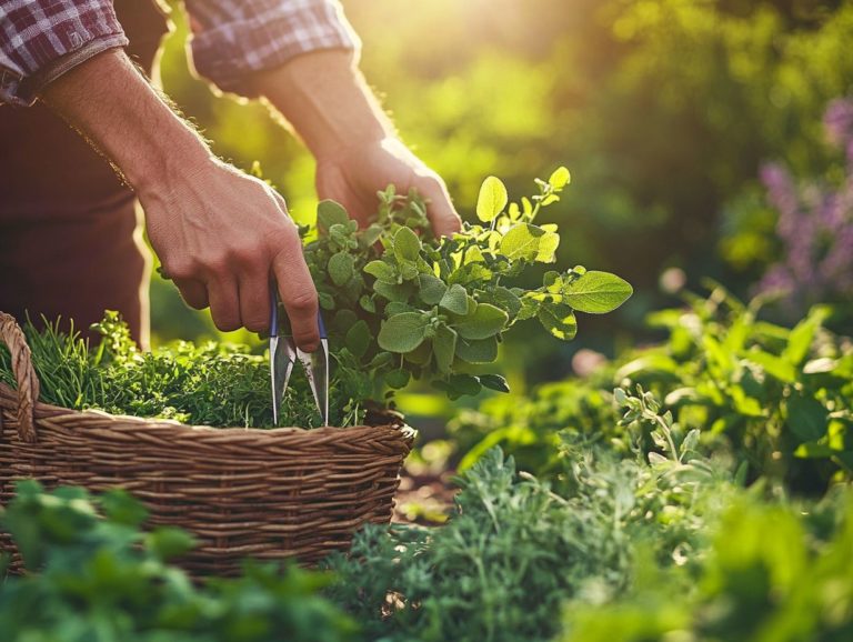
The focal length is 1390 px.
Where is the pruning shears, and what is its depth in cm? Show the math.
Pixel: (289, 360)
Edge pixels: (272, 288), (323, 424)
Size in the image = √((323 − 272)² + (424 − 288)²) = 145 px
Physical size ≈ 9.0 cm
Depth = focal length × physical size / size in the image = 1390 × 9.0 / 145 = 86.3 cm
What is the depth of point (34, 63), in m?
0.836
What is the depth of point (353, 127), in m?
1.065
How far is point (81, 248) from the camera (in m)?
1.101
